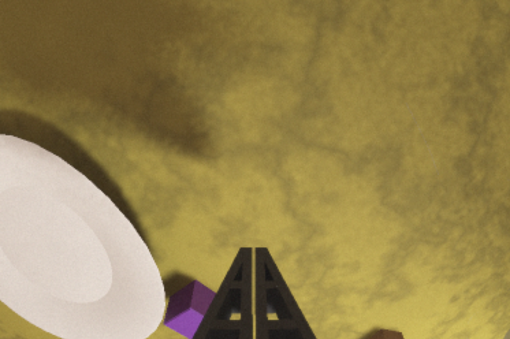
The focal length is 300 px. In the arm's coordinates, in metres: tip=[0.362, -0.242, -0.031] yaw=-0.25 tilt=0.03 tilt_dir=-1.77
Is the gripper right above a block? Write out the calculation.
Block: pixel (188, 308)
Where the gripper would land: (253, 189)
Offset right in the image ≈ -0.038 m
Offset up in the image ≈ -0.065 m
Image right, in the arm's axes = (cos(yaw), sin(yaw)) = (cos(-0.25), sin(-0.25)) = (0.969, -0.247)
Image up, in the arm's axes = (-sin(yaw), cos(yaw)) = (0.247, 0.969)
Move = offset right × image right + offset up × image up = -0.038 × (0.969, -0.247) + (-0.065) × (0.247, 0.969) = (-0.053, -0.054) m
New position = tip + move = (0.362, -0.242) + (-0.053, -0.054) = (0.309, -0.296) m
Distance to move = √((-0.053)² + (-0.054)²) = 0.076 m
Lined up (within 0.02 m)? 0.076 ≥ 0.02, so no
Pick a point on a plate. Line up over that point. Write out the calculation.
Plate: pixel (51, 243)
Where the gripper would land: (253, 189)
Offset right in the image ≈ -0.133 m
Offset up in the image ≈ -0.039 m
Image right, in the arm's axes = (cos(yaw), sin(yaw)) = (cos(-0.25), sin(-0.25)) = (0.969, -0.247)
Image up, in the arm's axes = (-sin(yaw), cos(yaw)) = (0.247, 0.969)
Move = offset right × image right + offset up × image up = -0.133 × (0.969, -0.247) + (-0.039) × (0.247, 0.969) = (-0.139, -0.005) m
New position = tip + move = (0.362, -0.242) + (-0.139, -0.005) = (0.223, -0.247) m
Distance to move = √((-0.139)² + (-0.005)²) = 0.139 m
Lined up to begin with (within 0.02 m)? 0.139 ≥ 0.02, so no
